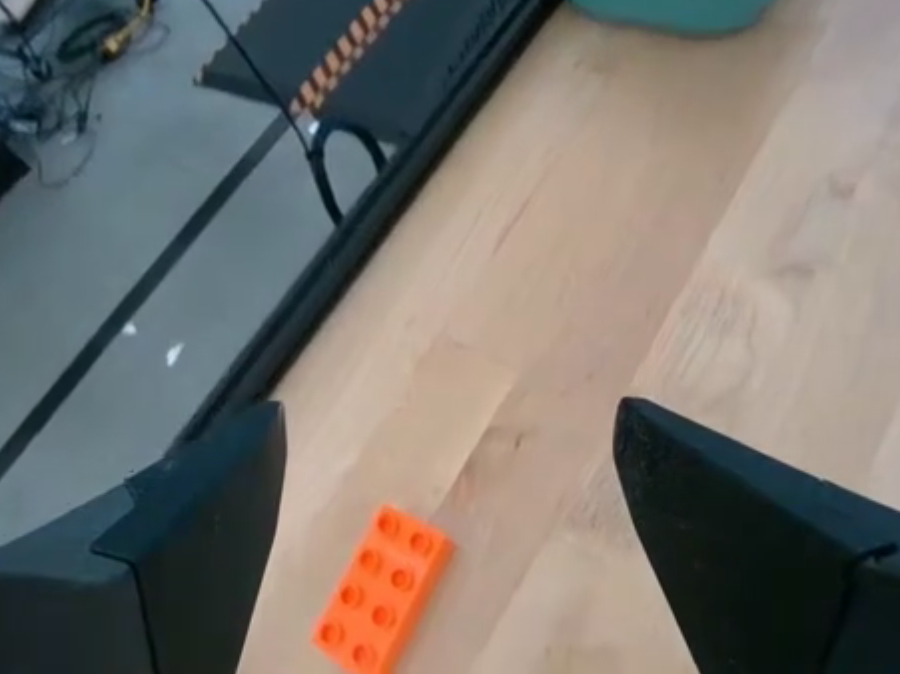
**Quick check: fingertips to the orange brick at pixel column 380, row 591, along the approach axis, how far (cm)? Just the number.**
11.3

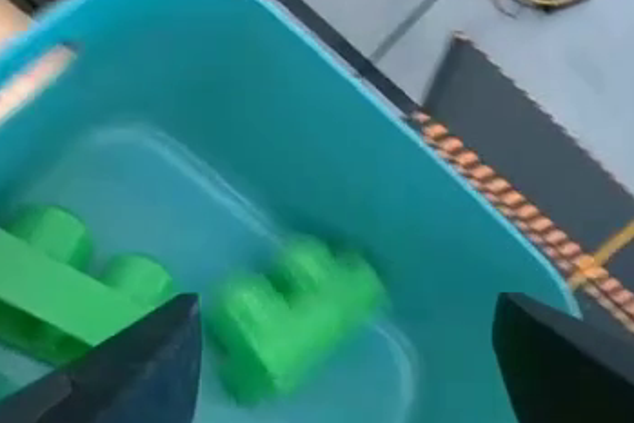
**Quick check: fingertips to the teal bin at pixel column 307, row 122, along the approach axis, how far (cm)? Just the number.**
11.2

